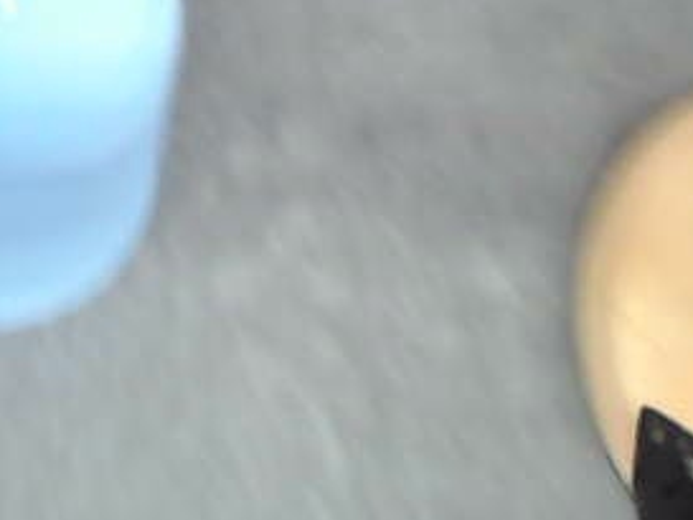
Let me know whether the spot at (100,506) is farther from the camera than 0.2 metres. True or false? True
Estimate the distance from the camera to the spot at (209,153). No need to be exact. About 0.31 metres
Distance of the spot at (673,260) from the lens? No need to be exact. About 0.33 metres
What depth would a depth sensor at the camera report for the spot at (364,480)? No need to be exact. About 0.31 metres
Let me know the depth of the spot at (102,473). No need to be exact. About 0.29 metres
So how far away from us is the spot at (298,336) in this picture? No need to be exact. About 0.31 metres
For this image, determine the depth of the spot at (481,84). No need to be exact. About 0.34 metres
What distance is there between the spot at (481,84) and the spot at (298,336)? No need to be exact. About 0.09 metres
